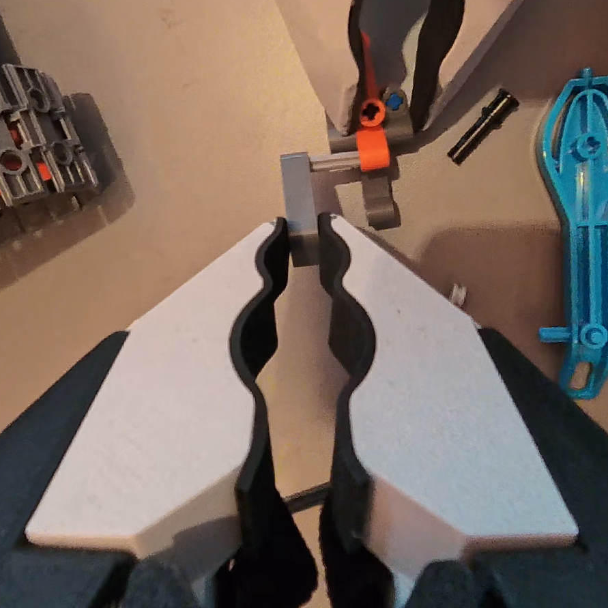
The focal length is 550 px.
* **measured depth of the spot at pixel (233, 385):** 3.3 in
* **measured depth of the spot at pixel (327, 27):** 4.6 in
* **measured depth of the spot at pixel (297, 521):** 8.2 in
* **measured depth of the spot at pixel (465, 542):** 2.5 in
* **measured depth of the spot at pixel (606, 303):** 6.2 in
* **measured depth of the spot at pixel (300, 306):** 7.4 in
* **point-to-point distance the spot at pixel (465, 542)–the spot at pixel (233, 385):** 1.5 in
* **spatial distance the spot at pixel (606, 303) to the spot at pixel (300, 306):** 3.7 in
